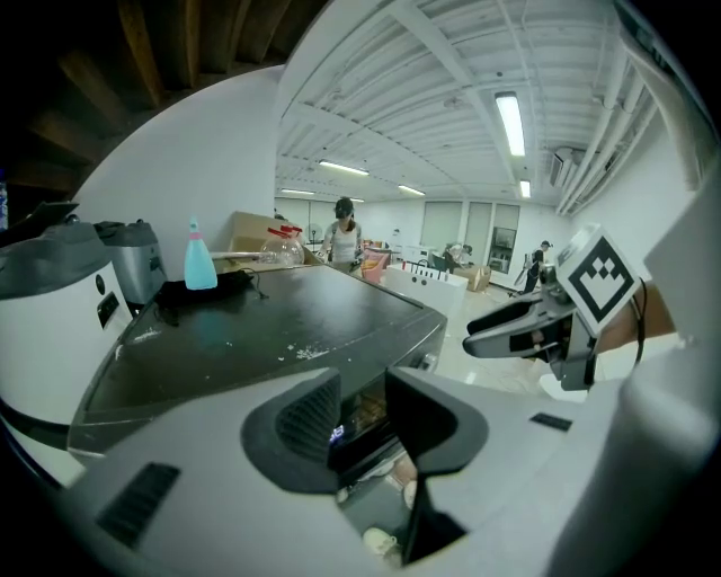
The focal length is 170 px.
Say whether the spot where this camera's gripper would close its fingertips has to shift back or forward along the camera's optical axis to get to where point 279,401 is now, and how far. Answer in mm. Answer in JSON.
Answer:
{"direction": "back", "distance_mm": 45}

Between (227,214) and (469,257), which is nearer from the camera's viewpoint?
(227,214)

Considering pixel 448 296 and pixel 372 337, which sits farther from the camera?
pixel 448 296

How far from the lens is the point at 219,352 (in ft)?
0.583

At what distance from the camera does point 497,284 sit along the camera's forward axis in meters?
4.582

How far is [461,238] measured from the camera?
5038 millimetres

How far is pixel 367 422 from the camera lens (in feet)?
0.613

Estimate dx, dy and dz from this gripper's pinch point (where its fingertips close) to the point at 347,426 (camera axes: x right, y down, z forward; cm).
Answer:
(-2.5, 11.0, 5.2)

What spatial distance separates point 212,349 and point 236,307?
13.5 cm

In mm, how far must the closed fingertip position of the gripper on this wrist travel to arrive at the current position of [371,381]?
81

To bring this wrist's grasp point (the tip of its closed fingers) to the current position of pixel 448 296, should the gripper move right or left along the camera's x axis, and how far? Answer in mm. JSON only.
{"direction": "right", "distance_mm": 1420}

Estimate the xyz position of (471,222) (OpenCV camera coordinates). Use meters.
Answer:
(3.591, -2.061, 4.854)

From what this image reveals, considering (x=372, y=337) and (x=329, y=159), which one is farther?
(x=329, y=159)

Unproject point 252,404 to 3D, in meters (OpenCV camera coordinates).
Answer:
(-0.050, 0.055, 0.060)

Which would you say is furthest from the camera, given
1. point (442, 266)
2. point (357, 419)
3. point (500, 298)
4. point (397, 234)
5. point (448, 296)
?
point (397, 234)

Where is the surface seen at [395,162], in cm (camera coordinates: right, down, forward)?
(76.4, -279.6, 335.2)

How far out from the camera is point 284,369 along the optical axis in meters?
0.174

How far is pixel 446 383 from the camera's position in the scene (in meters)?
0.081

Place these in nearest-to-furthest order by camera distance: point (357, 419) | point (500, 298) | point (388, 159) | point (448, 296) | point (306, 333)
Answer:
point (357, 419) → point (306, 333) → point (448, 296) → point (388, 159) → point (500, 298)

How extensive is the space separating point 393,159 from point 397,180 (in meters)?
1.460

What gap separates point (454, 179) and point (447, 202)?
139.8 cm

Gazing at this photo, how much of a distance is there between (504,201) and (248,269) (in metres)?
6.612

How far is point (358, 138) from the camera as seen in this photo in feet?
7.932

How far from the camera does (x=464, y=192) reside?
4371 mm

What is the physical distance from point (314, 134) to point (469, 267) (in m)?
4.840

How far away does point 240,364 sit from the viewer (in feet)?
0.549

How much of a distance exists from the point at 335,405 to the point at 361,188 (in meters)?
6.344
